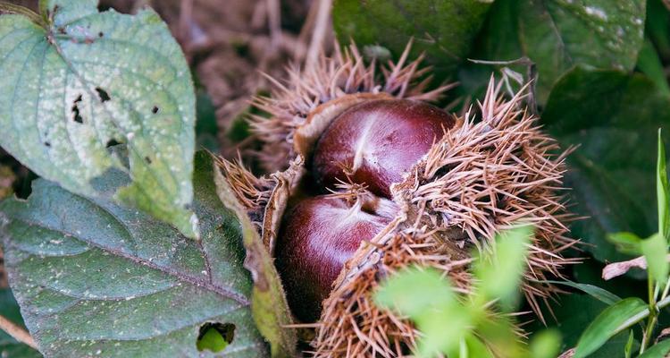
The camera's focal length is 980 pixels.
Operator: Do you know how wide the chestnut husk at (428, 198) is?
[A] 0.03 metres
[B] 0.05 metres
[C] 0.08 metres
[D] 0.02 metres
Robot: C
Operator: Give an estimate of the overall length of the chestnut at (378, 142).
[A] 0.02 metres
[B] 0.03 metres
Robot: B
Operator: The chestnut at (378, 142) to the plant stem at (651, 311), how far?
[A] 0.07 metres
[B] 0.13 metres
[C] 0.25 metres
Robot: A
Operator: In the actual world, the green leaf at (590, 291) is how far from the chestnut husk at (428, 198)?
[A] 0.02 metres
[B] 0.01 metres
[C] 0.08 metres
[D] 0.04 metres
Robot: D
